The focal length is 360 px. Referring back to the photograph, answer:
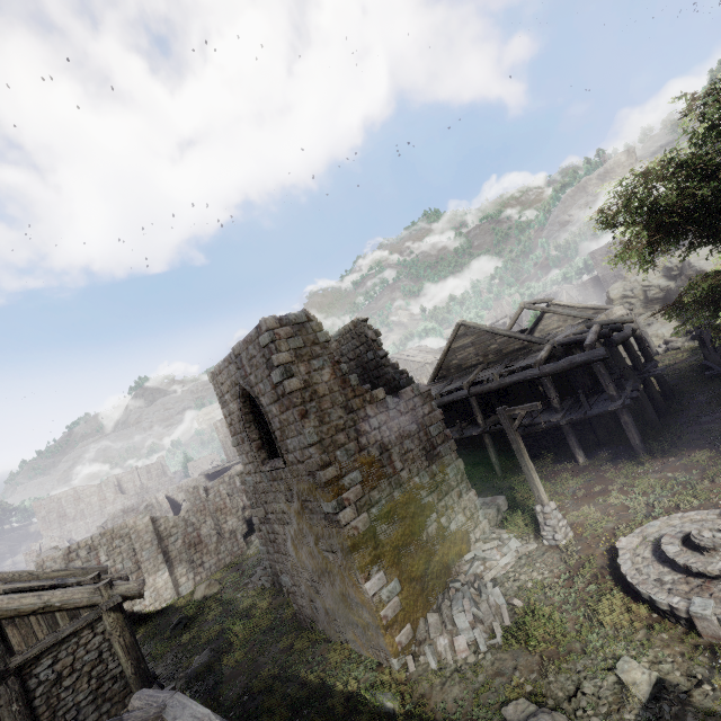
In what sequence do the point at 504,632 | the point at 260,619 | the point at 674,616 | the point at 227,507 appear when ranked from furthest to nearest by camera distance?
1. the point at 227,507
2. the point at 260,619
3. the point at 504,632
4. the point at 674,616

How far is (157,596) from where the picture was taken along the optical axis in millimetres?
23797

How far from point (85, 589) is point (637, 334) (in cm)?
2672

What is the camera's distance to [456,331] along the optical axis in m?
23.0

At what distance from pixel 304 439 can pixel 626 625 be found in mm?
8838

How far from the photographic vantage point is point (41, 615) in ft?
33.0

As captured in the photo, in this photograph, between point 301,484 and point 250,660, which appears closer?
point 301,484

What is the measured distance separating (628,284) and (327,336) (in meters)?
37.7

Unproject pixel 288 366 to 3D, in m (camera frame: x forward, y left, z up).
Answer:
(10.91, 2.17, -0.19)

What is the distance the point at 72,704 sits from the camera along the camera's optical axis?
9.80 m

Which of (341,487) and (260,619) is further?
(260,619)

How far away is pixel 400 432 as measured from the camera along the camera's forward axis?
12844 mm

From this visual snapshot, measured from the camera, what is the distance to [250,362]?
39.9ft

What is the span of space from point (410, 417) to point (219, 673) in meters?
12.4

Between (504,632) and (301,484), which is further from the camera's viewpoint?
(301,484)

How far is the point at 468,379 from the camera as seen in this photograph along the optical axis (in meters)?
20.9

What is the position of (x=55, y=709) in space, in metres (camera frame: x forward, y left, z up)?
(9.59, 8.11, -9.28)

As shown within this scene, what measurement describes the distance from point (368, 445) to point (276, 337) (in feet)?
15.0

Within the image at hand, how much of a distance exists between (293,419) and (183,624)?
16.8 meters

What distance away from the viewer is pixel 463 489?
13.8 m

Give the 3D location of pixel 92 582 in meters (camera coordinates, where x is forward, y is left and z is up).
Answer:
(11.99, 8.90, -7.40)

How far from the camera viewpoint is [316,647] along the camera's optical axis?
12.6 m

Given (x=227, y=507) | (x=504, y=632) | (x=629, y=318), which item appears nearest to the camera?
(x=504, y=632)
